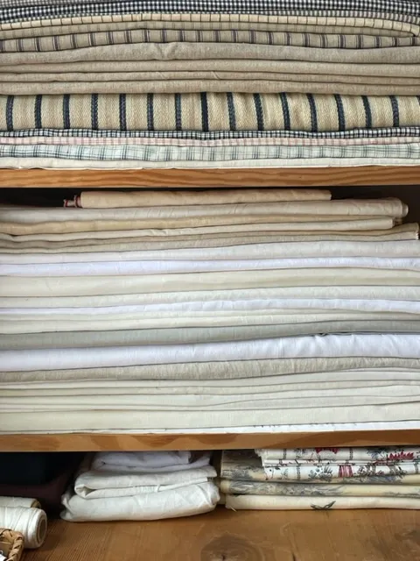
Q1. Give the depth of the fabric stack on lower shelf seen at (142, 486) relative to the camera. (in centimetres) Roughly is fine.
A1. 137

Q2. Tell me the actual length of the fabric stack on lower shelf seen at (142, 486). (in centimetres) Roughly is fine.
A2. 19

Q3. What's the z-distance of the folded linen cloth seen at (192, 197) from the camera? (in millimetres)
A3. 1325

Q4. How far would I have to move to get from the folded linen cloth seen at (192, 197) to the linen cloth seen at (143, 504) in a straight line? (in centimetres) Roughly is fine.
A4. 40

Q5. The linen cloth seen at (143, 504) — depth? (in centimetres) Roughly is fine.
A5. 135

